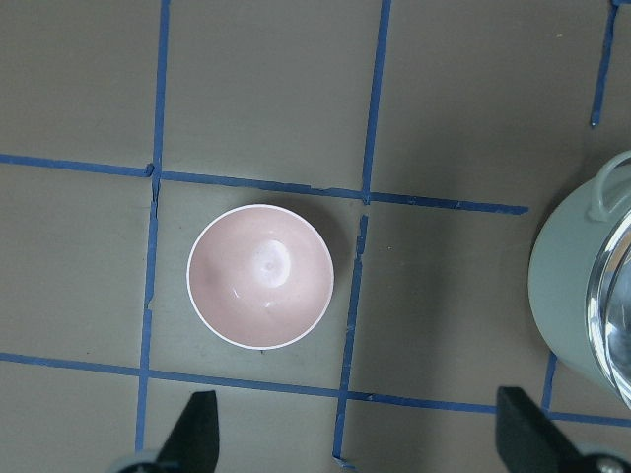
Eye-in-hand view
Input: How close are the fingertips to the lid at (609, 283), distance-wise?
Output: 34.1 cm
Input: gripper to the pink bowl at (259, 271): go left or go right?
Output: left
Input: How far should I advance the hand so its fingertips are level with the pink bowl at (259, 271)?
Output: 35.8 cm
